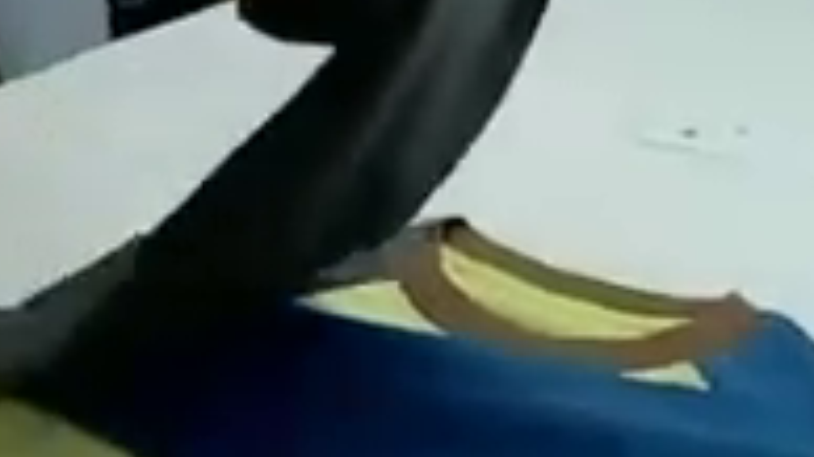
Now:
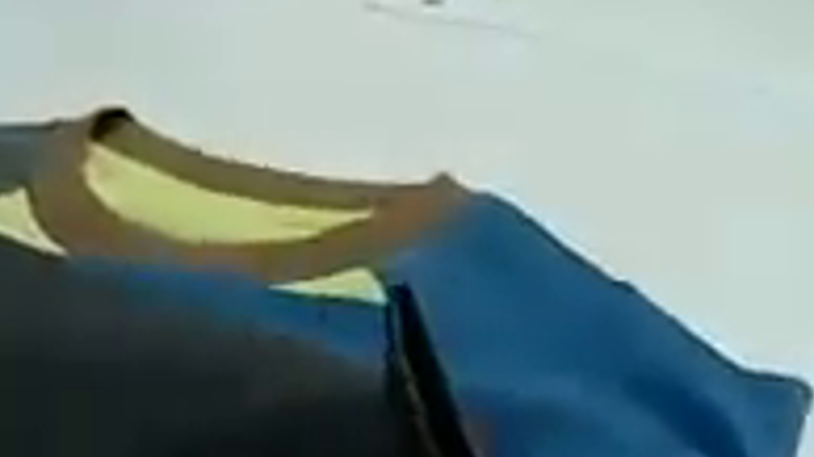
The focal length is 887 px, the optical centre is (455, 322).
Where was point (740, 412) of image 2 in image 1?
out of view
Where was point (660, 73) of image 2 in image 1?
out of view
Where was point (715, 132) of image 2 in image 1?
out of view
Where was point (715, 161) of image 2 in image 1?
out of view
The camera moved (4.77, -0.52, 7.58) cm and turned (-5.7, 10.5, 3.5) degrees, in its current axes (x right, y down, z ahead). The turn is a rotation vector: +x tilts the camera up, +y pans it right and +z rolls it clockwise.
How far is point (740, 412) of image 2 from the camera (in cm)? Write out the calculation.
In image 1: out of view, so can't triangulate
Depth ≈ 19.0 cm
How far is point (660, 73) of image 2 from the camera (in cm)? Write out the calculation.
In image 1: out of view, so can't triangulate
Depth ≈ 36.2 cm
